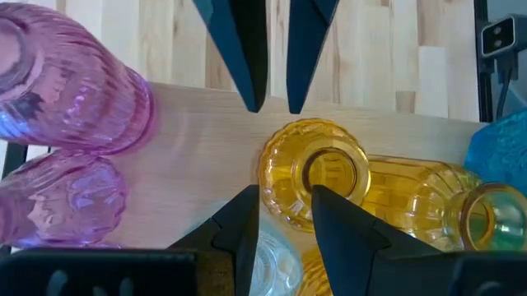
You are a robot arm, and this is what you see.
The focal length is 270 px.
Which horizontal direction in the image must a gripper holding the pink vase at 77,103 go to deliver it to the blue vase at 496,156, right or left? Answer in JSON.
Answer: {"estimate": "right"}
If motion from the blue vase at 496,156's position to the pink vase at 77,103's position continued one more equal step, would it end up to the left or right of the pink vase at 77,103? Answer in JSON.
Answer: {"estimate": "left"}
Viewing this photo on a small screen that starts at the top and scrolls down, which of the pink vase at 77,103 or the blue vase at 496,156 comes into view first? Answer in JSON.
Answer: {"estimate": "the pink vase"}
To touch the blue vase at 496,156, would the camera have to travel farther than the pink vase at 77,103 is from it? Answer in JSON.
Answer: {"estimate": "yes"}
